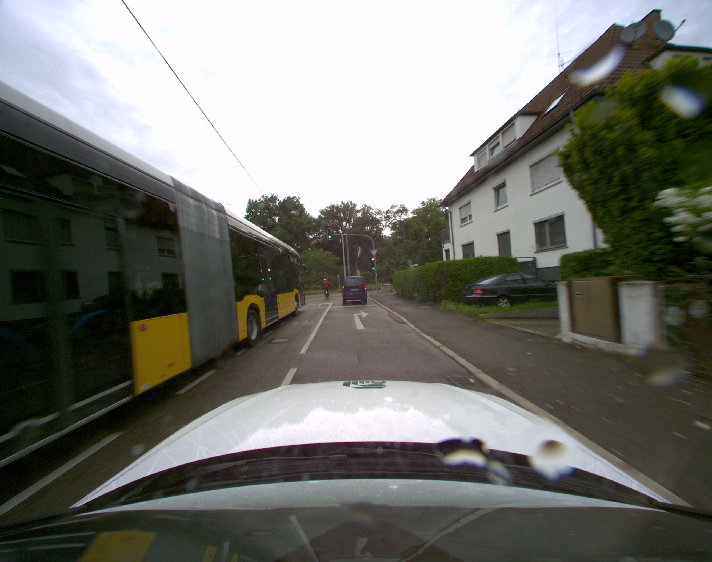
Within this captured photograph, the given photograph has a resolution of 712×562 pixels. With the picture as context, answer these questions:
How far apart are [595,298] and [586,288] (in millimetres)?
252

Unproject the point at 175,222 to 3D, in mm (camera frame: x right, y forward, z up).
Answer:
(-2835, 4070, 865)

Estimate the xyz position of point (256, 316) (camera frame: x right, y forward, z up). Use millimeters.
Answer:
(-2821, 7197, -998)

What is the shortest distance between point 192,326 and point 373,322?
6372mm

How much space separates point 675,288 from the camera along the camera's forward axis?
373 centimetres

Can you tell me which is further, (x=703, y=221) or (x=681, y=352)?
(x=681, y=352)

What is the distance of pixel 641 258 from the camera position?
15.4 ft

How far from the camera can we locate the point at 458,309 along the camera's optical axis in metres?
10.5

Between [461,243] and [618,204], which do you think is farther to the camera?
[461,243]

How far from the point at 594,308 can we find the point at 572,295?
521mm

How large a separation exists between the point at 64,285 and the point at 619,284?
23.6 feet

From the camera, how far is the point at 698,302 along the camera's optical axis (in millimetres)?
4179

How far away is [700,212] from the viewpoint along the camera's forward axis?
3438 millimetres

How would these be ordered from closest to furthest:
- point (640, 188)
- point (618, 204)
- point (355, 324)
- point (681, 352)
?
point (681, 352), point (640, 188), point (618, 204), point (355, 324)

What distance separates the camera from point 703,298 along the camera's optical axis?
3796 mm

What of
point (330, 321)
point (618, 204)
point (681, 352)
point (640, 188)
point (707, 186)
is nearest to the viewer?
point (707, 186)

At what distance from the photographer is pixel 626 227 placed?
15.7 ft

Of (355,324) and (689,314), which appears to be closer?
(689,314)

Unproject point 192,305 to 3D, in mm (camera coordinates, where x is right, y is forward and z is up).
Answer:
(-2734, 4323, -408)

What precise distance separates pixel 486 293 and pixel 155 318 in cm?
977

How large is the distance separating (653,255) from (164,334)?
778 cm

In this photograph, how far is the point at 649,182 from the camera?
428cm

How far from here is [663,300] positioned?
4076 millimetres
